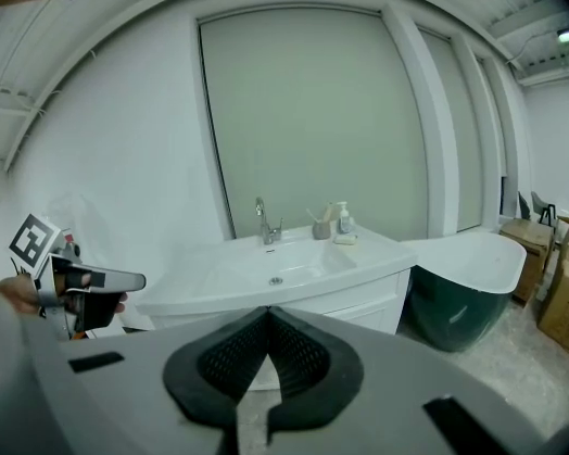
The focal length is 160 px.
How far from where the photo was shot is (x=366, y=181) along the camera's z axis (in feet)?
3.451

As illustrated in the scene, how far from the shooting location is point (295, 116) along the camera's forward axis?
92.0 cm

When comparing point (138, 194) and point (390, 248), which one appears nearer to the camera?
point (390, 248)

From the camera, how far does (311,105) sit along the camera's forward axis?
2.983ft

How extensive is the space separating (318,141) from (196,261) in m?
1.020

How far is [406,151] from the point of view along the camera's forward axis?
1026mm

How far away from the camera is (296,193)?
1.030 m

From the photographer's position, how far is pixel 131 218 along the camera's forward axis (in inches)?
32.51

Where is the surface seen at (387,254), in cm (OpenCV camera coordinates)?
(37.3, 9.7, 54.5)

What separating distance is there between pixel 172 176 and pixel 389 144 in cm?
143.6

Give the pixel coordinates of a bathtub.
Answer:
(466, 273)

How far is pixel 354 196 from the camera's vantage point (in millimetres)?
1065

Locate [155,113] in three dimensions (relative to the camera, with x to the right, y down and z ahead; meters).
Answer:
(-0.753, -0.693, 0.693)

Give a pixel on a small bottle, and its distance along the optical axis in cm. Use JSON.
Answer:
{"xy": [341, 219], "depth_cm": 84.8}

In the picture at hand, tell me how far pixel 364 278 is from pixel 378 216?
2.642 ft

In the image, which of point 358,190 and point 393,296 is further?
point 358,190

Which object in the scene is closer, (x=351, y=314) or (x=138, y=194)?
(x=351, y=314)

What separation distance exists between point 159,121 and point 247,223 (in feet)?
2.779

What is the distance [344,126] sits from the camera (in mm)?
956
